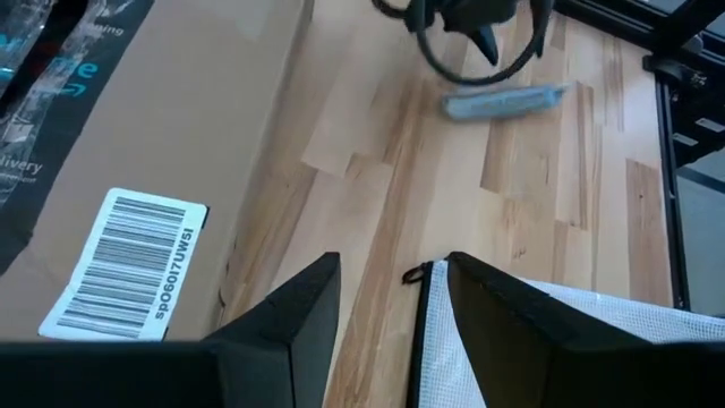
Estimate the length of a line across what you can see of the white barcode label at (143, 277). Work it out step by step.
Physical span ≈ 5.2 cm
Edges: (80, 255), (180, 290)
Apparent span = √((180 - 80)² + (290 - 255)²) = 106 px
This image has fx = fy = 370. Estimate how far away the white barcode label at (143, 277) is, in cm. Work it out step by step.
Depth = focal length · physical span / apparent span = 370 · 5.2 / 106 = 18.2 cm
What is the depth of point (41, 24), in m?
0.225
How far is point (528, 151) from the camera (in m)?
0.412
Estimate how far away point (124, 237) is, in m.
0.189
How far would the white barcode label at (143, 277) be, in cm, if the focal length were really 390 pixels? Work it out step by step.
Depth = focal length · physical span / apparent span = 390 · 5.2 / 106 = 19.1 cm
